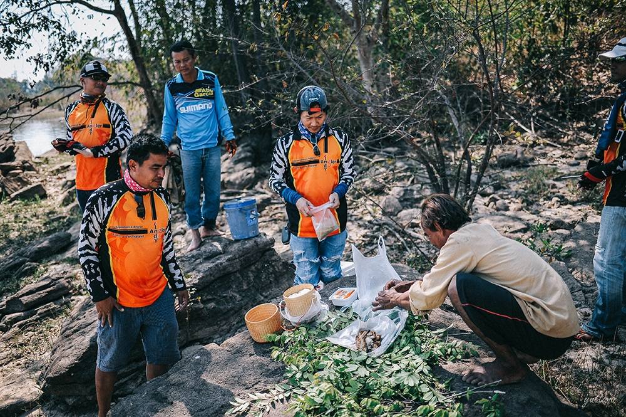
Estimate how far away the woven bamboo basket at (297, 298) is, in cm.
335.9
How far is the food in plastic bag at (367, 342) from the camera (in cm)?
302.3
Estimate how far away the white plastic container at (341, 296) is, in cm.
359.0
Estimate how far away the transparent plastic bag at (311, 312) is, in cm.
343.4
